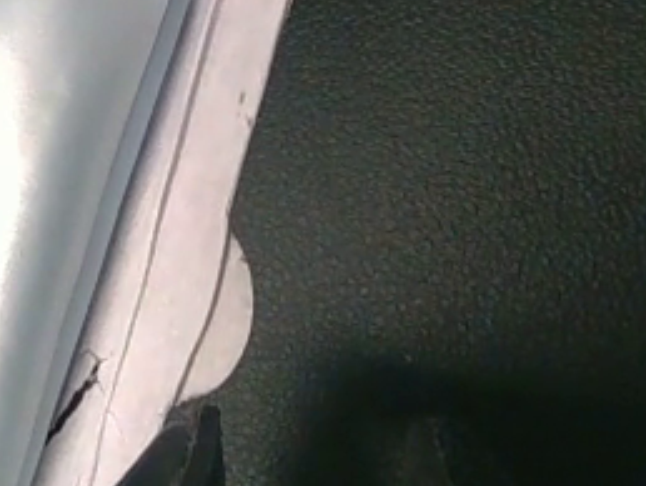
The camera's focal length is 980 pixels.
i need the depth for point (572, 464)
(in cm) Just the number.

9.9

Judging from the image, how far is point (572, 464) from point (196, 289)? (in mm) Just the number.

45

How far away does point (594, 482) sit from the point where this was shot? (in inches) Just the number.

3.8

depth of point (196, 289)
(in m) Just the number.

0.114

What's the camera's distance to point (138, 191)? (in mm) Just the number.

116

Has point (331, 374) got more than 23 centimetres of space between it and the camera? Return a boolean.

false

